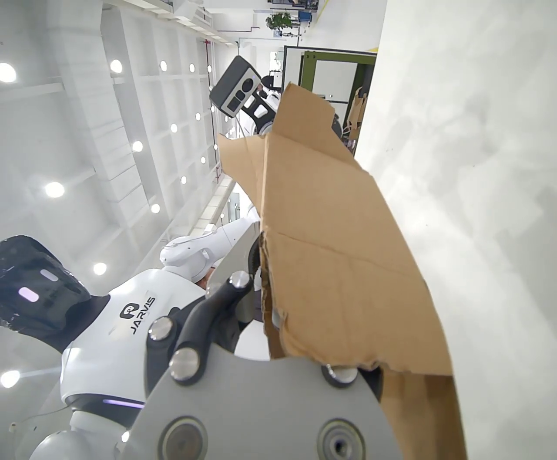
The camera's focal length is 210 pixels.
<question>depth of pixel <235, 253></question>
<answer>Roughly 10.4 centimeters.</answer>
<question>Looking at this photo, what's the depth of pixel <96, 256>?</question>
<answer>Roughly 396.1 centimeters.</answer>
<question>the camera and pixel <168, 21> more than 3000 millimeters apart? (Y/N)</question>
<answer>Y.</answer>
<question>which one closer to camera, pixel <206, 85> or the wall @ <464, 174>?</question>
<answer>The wall @ <464, 174>.</answer>
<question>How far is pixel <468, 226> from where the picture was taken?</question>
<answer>Roughly 25.1 centimeters.</answer>
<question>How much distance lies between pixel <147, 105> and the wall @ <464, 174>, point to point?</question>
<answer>Roughly 624.4 centimeters.</answer>
